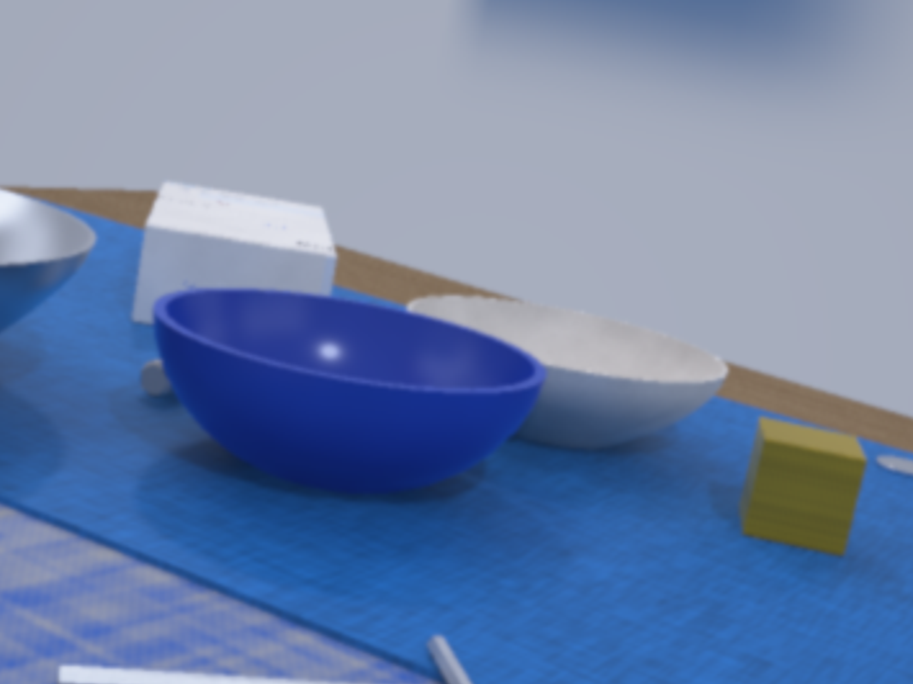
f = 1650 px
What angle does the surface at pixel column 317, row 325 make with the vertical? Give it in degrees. 18
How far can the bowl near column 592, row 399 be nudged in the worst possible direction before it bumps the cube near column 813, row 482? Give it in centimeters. 3
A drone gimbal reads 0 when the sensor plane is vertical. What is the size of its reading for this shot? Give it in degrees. 11
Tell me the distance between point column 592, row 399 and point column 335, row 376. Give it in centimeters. 12
